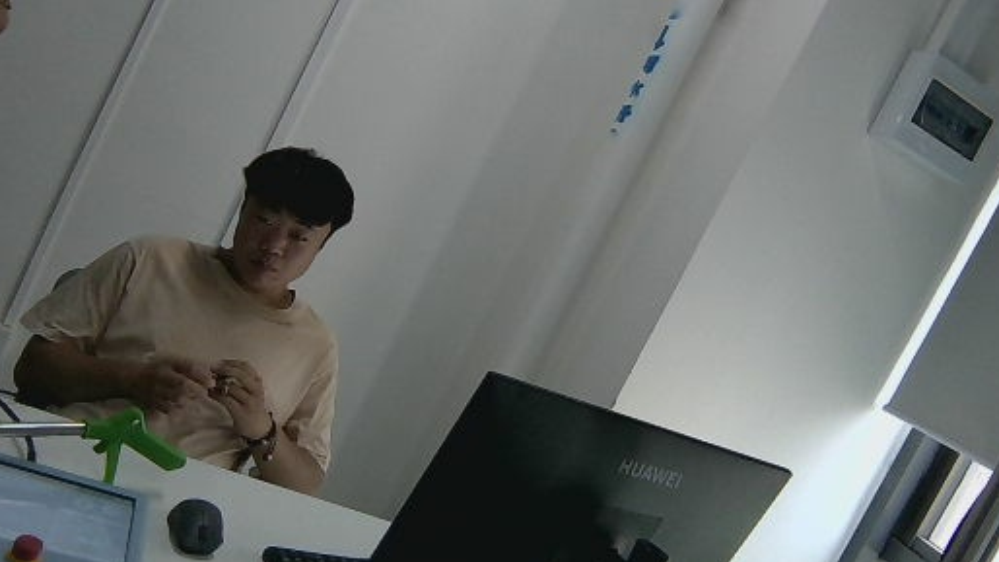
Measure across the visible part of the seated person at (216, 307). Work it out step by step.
Actual span ≈ 50.0 cm
Endpoints: (56, 284), (324, 323)
Apparent span = √((324 - 56)² + (323 - 284)²) = 271 px
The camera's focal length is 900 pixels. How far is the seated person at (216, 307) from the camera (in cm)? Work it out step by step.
Depth = focal length · actual span / apparent span = 900 · 50.0 / 271 = 166.1 cm
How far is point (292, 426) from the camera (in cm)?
176.9
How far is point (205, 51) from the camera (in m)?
2.434
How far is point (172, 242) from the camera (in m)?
1.734
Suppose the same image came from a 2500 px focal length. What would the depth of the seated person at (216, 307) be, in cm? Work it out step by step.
Depth = focal length · actual span / apparent span = 2500 · 50.0 / 271 = 461.3 cm
